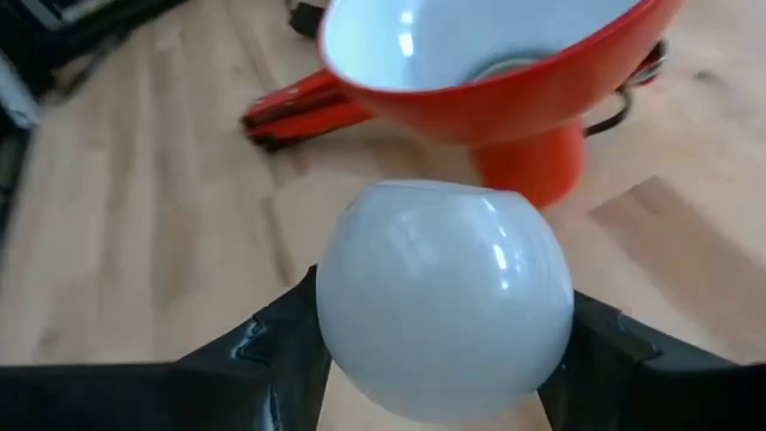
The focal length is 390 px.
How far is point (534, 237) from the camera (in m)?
0.079
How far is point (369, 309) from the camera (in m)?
0.073
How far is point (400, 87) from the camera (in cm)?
17.1
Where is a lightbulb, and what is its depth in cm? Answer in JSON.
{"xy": [443, 299], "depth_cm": 6.9}
